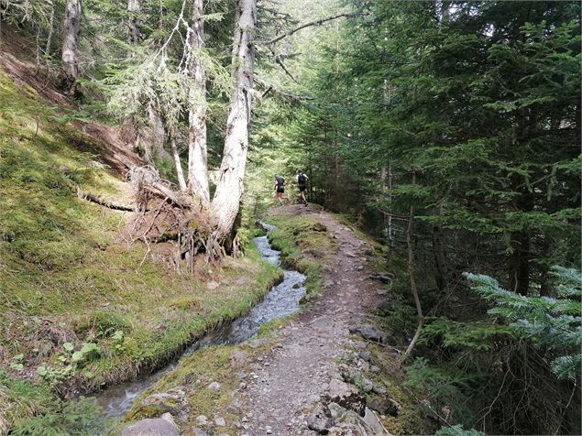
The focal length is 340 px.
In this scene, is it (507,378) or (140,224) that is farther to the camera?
(140,224)

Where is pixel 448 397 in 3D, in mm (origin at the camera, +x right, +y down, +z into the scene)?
(1869, 2124, 3984)

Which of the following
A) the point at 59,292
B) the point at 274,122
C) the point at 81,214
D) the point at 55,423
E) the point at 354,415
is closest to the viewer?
the point at 55,423

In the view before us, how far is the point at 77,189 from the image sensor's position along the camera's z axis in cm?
730

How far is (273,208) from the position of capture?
20.5 metres

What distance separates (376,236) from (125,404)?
1296 centimetres

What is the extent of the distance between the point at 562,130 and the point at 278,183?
49.2 feet

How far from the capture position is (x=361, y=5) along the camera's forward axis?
1070 centimetres

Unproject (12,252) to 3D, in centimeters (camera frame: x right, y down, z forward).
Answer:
(-456, 56, 550)

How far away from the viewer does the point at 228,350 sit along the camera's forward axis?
5715mm

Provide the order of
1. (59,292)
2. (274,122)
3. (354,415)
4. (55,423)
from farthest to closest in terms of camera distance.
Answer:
(274,122), (59,292), (354,415), (55,423)

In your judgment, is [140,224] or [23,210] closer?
[23,210]

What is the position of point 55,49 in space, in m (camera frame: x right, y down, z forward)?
(-8.35, -5.96, 11.92)

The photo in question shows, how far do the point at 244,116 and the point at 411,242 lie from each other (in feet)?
18.3

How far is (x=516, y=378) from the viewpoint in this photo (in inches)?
146

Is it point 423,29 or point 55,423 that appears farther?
point 423,29

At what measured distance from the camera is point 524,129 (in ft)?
15.7

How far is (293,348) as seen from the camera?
5.94m

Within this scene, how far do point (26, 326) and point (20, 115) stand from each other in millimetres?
5016

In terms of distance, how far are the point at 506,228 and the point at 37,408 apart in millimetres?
5744

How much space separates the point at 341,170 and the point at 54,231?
43.1ft

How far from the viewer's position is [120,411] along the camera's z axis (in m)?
4.50

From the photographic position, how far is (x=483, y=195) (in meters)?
5.05
